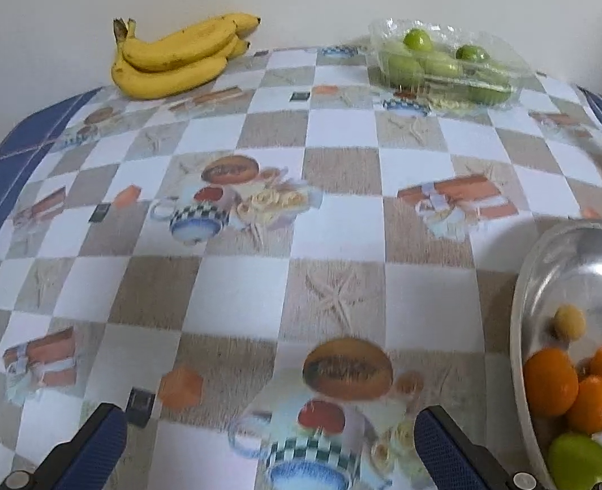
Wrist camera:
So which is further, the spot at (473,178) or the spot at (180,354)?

The more distant is the spot at (473,178).

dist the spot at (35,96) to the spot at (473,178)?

0.759 meters or so.

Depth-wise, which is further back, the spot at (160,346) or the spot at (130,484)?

My answer is the spot at (160,346).

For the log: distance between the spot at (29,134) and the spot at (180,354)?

Looks like 0.576 meters.

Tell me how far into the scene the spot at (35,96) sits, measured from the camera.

Depth: 0.511 meters.

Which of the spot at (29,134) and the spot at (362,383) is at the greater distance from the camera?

The spot at (29,134) is the farther one.

